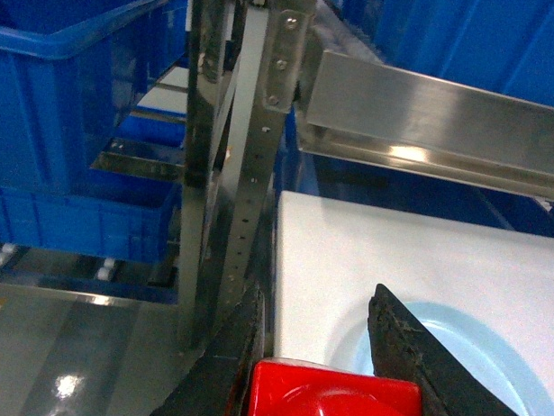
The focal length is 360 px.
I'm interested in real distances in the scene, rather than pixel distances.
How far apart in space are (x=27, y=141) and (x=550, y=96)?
525 mm

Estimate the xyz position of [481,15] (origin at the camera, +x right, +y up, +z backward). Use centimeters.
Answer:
(17.7, 16.6, -31.0)

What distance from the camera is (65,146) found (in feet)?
1.259

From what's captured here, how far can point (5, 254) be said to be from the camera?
825mm

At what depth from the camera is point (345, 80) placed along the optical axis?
33.3 cm

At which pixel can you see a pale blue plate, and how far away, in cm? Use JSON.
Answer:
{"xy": [476, 349], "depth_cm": 34.0}

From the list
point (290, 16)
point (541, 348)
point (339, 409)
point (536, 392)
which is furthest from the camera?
point (290, 16)

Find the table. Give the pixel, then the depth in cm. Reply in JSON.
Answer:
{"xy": [367, 241], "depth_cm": 42.0}

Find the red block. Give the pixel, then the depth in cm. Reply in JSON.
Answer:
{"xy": [331, 399], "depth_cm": 6.4}

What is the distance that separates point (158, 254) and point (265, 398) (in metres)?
0.871

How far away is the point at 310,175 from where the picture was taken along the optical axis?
1.947 ft

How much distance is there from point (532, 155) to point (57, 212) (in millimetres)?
859

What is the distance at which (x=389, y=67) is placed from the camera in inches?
12.81

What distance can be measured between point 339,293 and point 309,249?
2.30 inches

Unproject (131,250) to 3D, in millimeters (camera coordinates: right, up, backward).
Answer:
(-349, -104, -871)

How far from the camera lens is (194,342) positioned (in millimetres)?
981

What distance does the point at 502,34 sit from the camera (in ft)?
1.039

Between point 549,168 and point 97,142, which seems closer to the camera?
point 549,168

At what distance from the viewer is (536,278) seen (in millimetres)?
436

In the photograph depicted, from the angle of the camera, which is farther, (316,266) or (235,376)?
(316,266)
